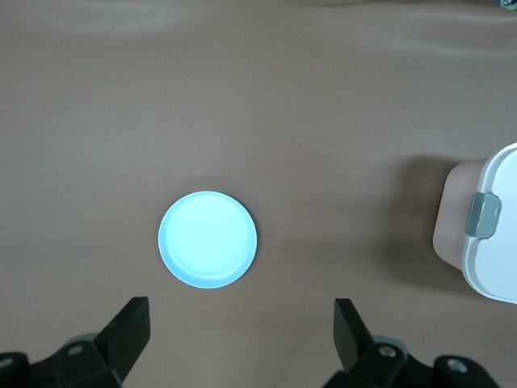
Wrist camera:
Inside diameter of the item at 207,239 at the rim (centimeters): 17.4 cm
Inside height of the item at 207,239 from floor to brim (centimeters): 1.3 cm
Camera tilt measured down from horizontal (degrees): 86 deg
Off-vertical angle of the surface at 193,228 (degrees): 89 deg
